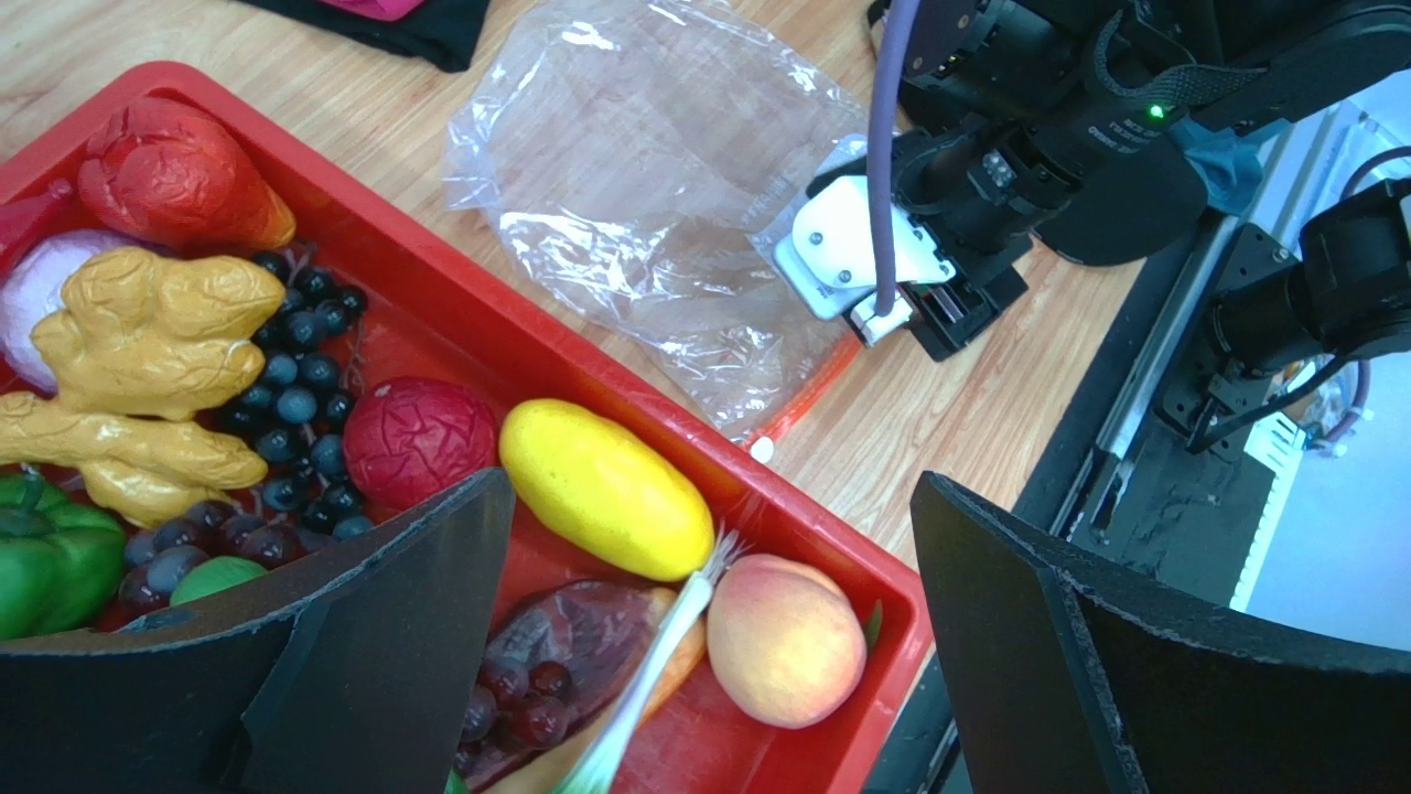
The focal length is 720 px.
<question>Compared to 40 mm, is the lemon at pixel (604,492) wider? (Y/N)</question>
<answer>Y.</answer>
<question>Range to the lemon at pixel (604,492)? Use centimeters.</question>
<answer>32 cm.</answer>
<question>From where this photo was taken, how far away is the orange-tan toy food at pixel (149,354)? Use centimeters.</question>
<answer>28 cm.</answer>
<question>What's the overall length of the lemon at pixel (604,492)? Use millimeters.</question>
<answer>114 mm.</answer>
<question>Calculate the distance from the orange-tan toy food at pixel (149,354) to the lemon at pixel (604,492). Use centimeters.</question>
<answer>19 cm.</answer>
